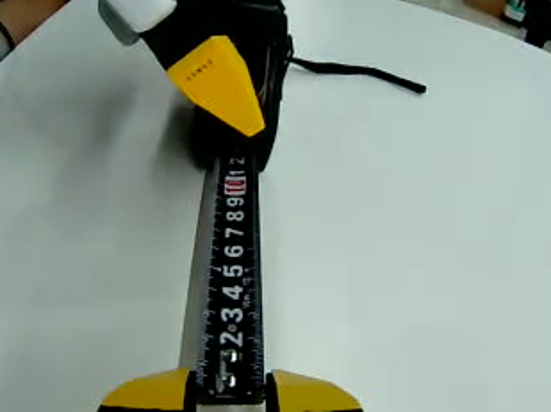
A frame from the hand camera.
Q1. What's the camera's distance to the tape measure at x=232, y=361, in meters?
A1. 0.12

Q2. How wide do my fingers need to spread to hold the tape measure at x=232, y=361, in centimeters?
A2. 2

